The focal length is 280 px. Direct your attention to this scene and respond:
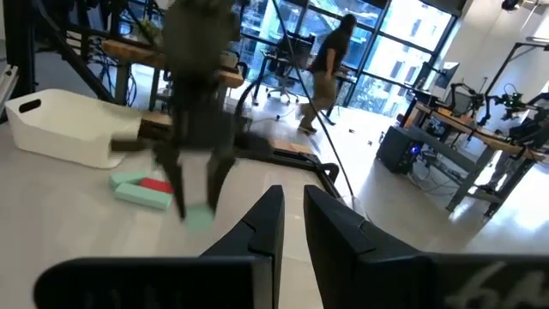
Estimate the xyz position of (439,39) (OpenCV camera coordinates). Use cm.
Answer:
(267.3, -179.2, 442.5)

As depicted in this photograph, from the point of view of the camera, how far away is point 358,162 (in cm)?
330.1

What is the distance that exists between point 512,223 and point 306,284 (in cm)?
366.9

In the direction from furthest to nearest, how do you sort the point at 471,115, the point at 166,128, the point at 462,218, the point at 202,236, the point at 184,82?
the point at 471,115 > the point at 462,218 > the point at 166,128 > the point at 202,236 > the point at 184,82

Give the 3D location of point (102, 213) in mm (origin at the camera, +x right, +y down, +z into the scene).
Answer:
(-262, 94, 430)

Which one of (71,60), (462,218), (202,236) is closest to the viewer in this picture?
(202,236)

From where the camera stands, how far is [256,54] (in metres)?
4.013

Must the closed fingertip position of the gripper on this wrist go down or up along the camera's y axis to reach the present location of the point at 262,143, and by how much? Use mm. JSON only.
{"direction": "up", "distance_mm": 29}

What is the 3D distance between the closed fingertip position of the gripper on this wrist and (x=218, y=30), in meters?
0.200

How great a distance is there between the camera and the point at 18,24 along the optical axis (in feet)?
1.767

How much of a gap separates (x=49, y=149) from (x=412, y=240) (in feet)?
7.590

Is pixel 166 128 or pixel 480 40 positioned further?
pixel 480 40

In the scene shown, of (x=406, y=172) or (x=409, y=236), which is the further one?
(x=406, y=172)

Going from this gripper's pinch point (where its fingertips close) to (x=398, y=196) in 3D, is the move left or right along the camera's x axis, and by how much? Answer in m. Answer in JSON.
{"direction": "right", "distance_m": 1.244}

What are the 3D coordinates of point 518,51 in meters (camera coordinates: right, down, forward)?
(3.025, -1.240, 3.402)

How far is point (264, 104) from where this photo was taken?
4.120m

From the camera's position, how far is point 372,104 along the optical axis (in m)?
4.881

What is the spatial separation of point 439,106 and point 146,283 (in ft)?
13.629

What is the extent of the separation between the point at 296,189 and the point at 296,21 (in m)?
4.228

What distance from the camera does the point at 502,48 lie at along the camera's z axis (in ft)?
11.646

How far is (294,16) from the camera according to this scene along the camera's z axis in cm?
429.1

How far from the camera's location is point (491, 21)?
145.92 inches

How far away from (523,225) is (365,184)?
1.879 meters

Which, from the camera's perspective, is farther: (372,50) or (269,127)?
(372,50)

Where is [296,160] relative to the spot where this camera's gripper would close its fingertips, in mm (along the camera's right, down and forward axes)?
(58, 3, 688)

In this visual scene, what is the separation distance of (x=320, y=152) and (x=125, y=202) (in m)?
2.844

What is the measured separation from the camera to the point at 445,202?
9.735 feet
